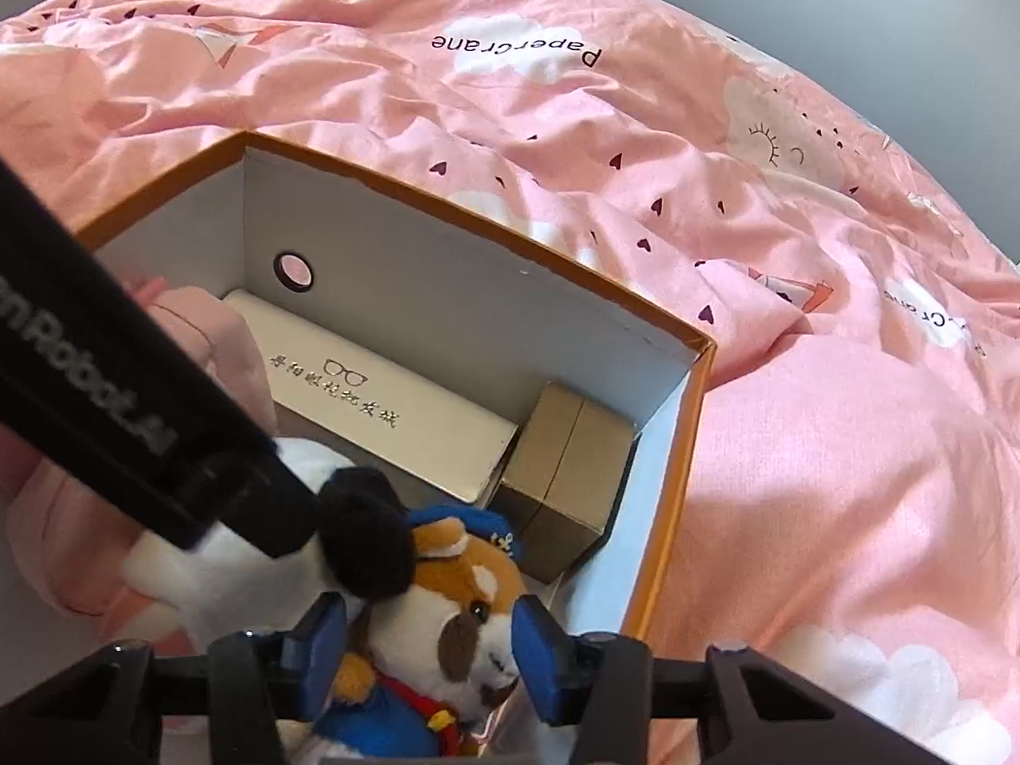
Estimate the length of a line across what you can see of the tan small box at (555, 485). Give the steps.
Physical size ≈ 4.4 cm
Endpoints: (507, 464), (612, 510)
Size in pixels = √((612 − 507)² + (510 − 464)²) = 115 px
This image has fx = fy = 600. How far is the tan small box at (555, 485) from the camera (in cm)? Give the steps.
Depth = focal length × physical size ÷ size in pixels = 600 × 4.4 ÷ 115 = 23.0 cm
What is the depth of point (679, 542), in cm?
24.1
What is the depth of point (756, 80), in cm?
52.3
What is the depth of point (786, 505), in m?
0.23
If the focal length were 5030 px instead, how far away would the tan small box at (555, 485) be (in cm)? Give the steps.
Depth = focal length × physical size ÷ size in pixels = 5030 × 4.4 ÷ 115 = 192.5 cm
